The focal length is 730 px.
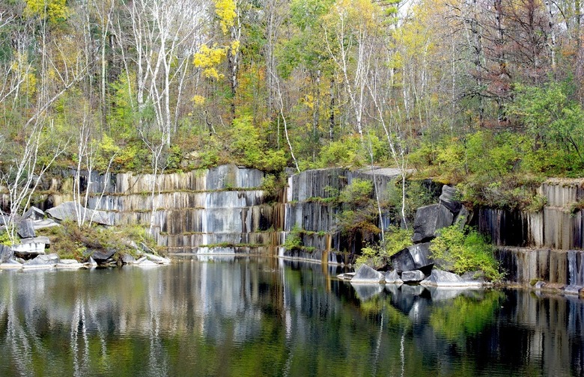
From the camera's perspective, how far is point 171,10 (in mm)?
56781

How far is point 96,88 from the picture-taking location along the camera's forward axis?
64.3 metres

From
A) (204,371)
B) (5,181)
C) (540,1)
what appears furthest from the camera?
(5,181)

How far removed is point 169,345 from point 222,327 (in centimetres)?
311

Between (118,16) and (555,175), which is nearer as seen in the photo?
(555,175)

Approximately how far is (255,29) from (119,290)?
124 feet

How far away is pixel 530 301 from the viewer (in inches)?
1049

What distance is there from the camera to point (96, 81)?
64.9m

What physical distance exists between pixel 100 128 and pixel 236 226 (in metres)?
14.2

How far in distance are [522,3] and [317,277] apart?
17.6 meters

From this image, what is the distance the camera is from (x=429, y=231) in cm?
3381

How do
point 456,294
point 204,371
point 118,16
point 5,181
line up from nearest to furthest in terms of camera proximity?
point 204,371
point 456,294
point 5,181
point 118,16

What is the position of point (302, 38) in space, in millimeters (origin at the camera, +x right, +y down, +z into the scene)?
(760, -11293, 54750)

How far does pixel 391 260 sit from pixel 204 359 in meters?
18.4

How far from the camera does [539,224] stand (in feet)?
98.2

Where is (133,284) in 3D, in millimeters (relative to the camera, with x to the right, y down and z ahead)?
(-7098, 4313, 32625)

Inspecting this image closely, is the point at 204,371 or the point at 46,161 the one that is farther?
the point at 46,161

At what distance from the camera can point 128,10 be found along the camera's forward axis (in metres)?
58.8

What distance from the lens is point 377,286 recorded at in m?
33.0

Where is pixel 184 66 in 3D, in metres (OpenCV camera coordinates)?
(-9.65, -10.93, 65.38)

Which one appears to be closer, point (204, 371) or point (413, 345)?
point (204, 371)

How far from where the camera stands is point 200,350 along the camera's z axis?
19.0 meters

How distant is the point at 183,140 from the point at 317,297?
30.9m
